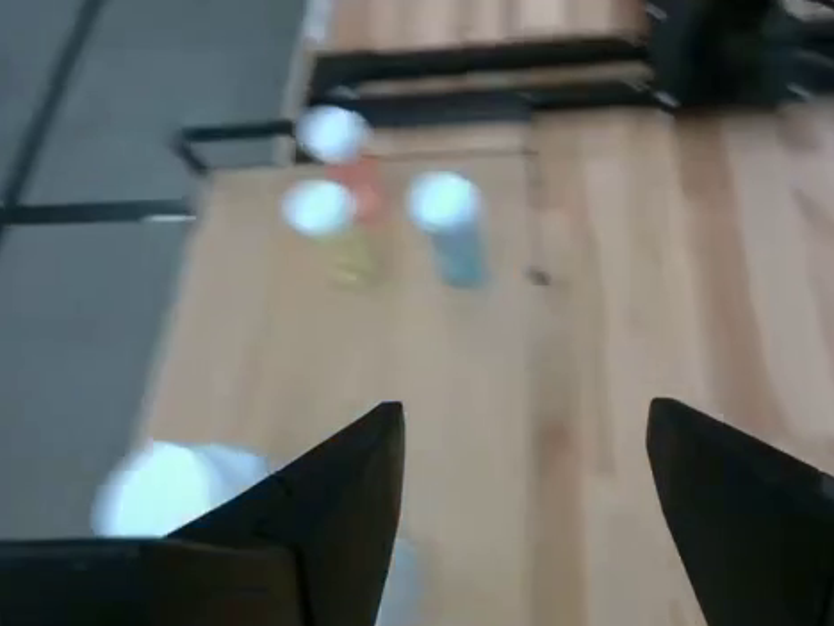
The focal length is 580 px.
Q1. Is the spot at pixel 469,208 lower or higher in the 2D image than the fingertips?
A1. higher

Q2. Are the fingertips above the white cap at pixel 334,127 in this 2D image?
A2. no

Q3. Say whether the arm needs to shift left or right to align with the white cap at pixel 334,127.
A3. left

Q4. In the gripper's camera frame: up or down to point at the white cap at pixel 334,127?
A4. up

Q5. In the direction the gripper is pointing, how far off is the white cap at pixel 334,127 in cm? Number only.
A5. 19.1

